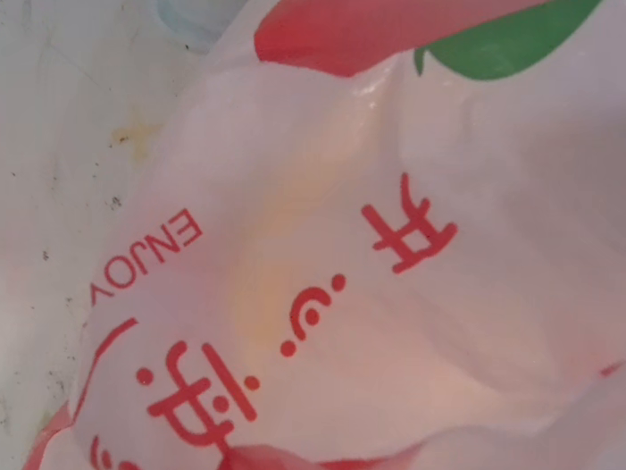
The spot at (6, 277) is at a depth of 25.6 centimetres.
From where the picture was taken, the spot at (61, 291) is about 25.7 centimetres away.
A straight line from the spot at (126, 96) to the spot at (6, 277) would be 9.2 centimetres long.
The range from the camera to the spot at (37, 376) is 25.1 centimetres.
